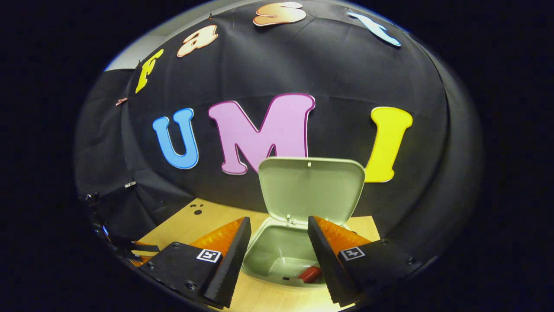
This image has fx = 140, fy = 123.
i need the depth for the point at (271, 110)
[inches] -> Roughly 14.8 in.
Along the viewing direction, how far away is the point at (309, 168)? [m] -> It's 0.211 m away.
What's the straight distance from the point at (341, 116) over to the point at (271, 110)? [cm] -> Close to 19.9 cm.
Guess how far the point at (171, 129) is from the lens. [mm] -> Close to 480 mm.
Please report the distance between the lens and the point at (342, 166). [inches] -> Depth: 7.5 in.
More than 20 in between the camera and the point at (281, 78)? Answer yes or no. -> No
